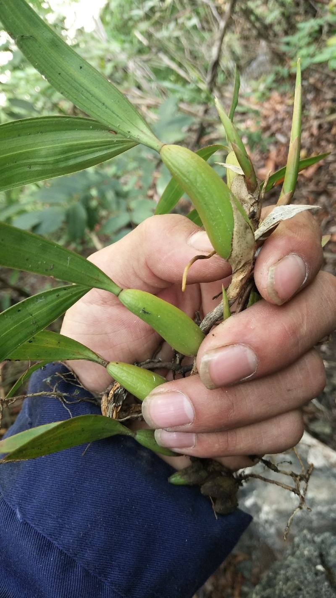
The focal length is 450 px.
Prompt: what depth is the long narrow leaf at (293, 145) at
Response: approximately 133 mm

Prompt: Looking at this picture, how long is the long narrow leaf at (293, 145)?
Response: approximately 43 mm

